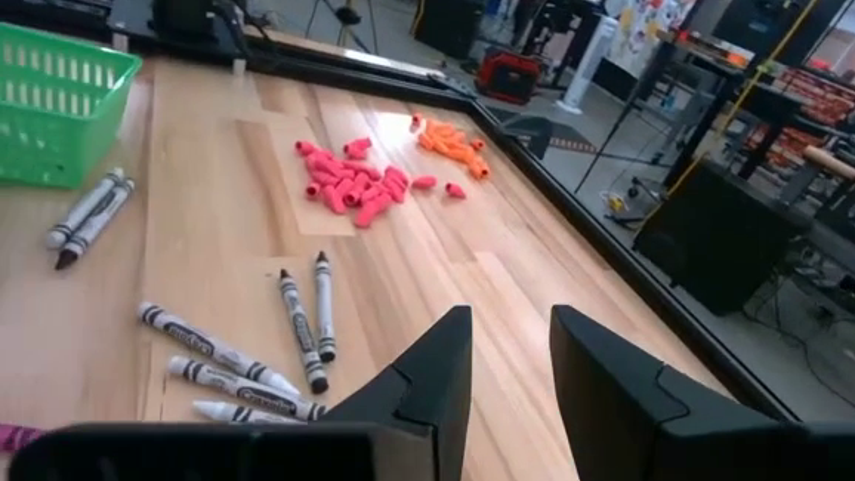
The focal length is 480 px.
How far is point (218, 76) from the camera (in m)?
0.50
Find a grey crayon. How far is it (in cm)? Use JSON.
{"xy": [317, 378], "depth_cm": 24.1}
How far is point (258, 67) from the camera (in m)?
0.55
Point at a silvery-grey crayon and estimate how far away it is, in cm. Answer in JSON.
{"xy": [156, 317], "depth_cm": 23.7}
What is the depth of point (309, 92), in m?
0.56
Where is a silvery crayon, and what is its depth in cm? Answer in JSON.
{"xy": [113, 200], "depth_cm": 29.1}
